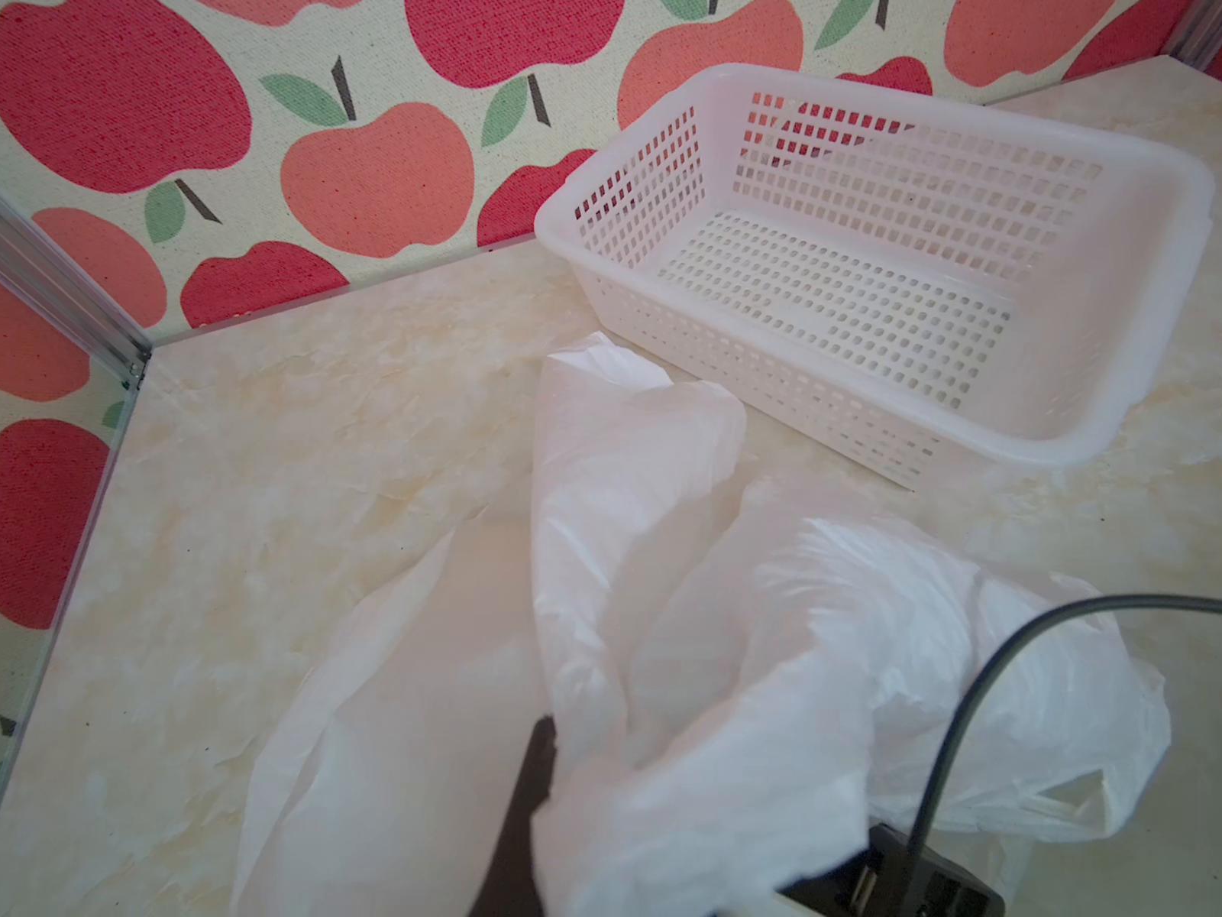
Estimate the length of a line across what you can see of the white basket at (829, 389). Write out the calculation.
Physical span: about 26.4 cm
Edges: (826, 445), (901, 92)
Apparent span = sqrt((901 - 826)^2 + (445 - 92)^2) = 361 px
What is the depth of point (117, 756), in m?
0.334
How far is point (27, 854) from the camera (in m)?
0.312
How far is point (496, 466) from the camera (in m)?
0.404
